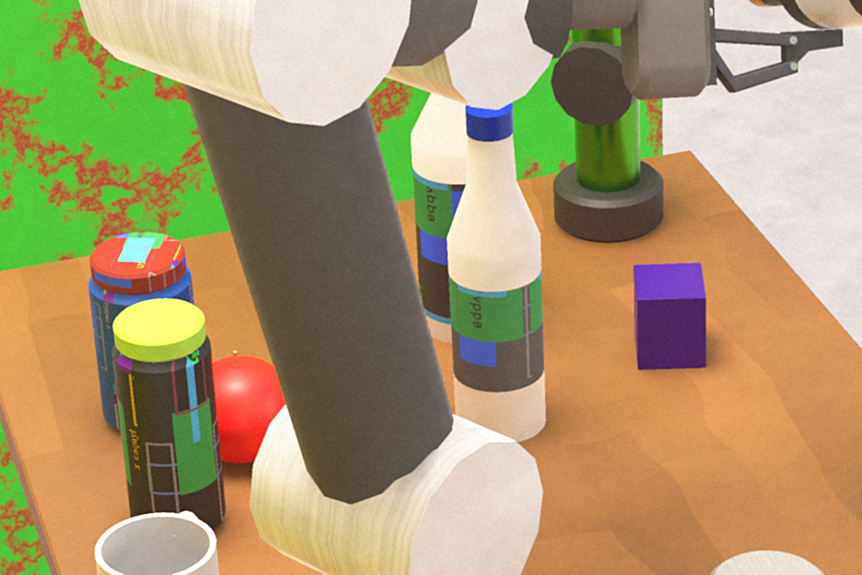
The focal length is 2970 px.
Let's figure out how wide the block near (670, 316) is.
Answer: 0.05 m
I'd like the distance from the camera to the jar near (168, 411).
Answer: 1.81 m
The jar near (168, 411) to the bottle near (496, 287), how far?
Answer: 0.23 m
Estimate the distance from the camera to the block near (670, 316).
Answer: 2.00 m
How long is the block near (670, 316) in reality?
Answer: 0.07 m
